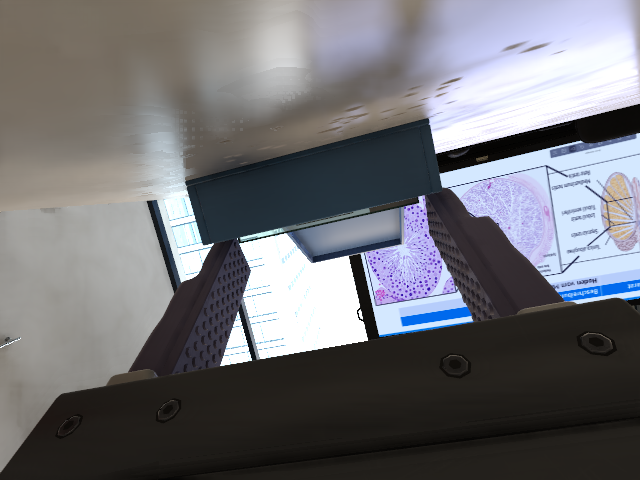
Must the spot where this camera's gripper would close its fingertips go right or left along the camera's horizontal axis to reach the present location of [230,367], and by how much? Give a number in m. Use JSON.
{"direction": "left", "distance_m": 0.022}

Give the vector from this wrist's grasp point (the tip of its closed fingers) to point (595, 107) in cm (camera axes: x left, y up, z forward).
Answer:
(-20.7, 9.9, 11.9)

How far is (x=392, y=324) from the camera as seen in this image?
2140mm

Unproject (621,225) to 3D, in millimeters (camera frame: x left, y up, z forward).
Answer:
(-1574, 76, 1841)

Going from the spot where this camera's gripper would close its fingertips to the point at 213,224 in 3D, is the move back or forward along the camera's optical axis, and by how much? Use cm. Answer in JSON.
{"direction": "back", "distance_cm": 2.6}

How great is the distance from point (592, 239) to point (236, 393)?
2.330 metres

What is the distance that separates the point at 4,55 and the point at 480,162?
2120 mm

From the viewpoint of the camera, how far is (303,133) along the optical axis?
3.49 inches

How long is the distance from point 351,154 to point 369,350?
0.072 metres

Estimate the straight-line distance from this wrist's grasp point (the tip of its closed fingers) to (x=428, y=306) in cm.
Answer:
207.2

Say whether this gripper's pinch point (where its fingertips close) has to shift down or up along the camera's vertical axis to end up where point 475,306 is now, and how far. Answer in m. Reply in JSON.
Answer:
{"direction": "down", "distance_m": 0.021}

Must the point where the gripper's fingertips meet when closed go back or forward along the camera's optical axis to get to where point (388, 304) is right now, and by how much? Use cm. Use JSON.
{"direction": "forward", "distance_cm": 197.1}

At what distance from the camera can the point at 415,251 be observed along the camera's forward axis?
2.044 m

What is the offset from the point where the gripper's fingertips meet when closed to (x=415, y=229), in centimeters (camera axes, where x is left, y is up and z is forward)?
(-54.3, 5.8, 187.1)

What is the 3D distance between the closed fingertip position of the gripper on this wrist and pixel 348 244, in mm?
160

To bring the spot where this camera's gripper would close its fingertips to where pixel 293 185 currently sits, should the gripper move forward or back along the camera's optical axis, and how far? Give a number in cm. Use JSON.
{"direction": "back", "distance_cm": 3.2}

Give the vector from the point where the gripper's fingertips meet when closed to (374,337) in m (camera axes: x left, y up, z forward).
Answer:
(-0.331, -0.604, 2.022)

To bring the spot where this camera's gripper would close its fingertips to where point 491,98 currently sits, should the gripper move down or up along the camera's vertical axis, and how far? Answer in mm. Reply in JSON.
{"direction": "up", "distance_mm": 39}

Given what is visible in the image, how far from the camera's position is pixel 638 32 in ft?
0.220

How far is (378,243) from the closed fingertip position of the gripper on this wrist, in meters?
0.172
